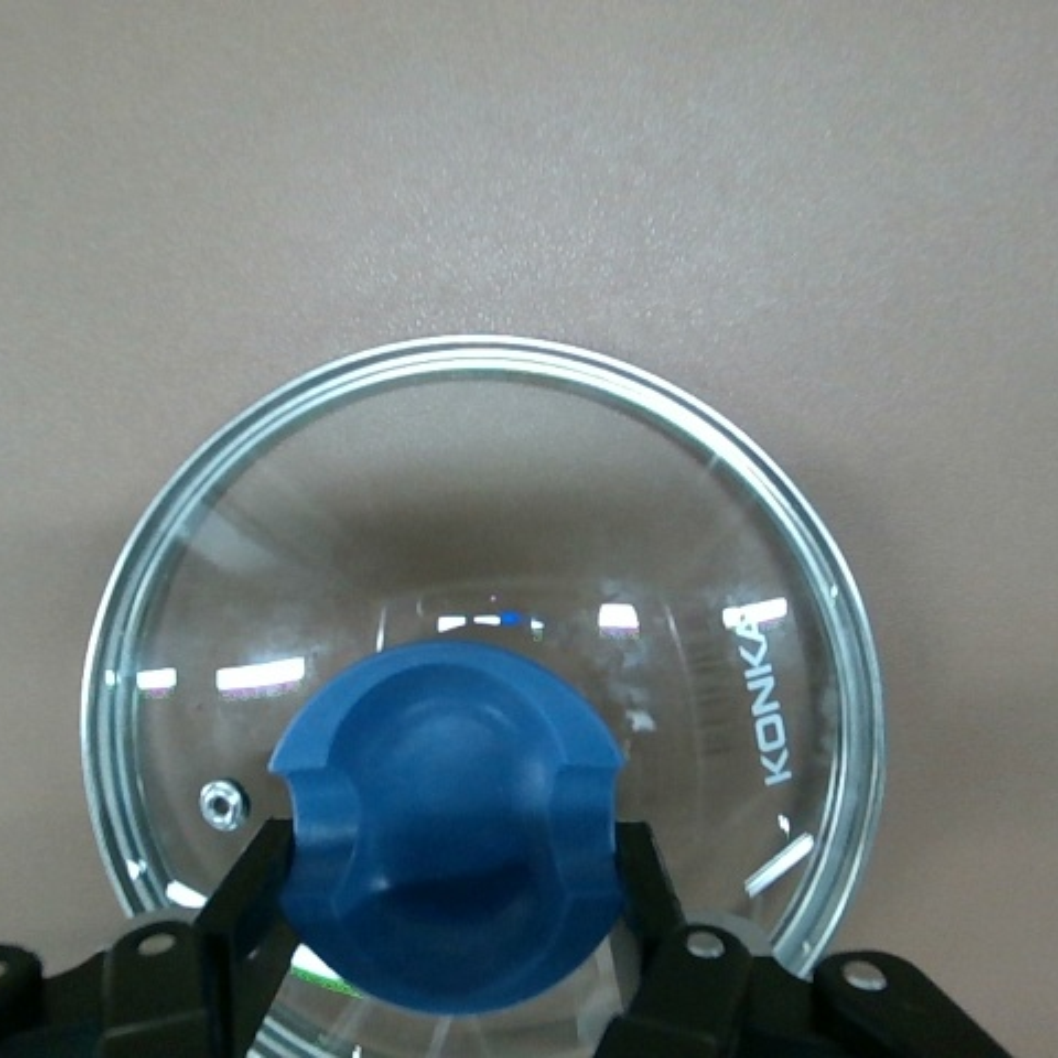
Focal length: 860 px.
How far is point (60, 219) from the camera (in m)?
0.177
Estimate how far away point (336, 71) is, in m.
0.173
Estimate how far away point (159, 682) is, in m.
0.184
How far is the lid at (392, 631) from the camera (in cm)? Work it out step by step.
Real span ≈ 16.6 cm
Endpoints: (101, 605), (876, 676)
Span in pixels = sqrt((876 - 101)^2 + (676 - 605)^2) = 778 px
Distance = focal length * real span / span in pixels = 860 * 16.6 / 778 = 18.3 cm
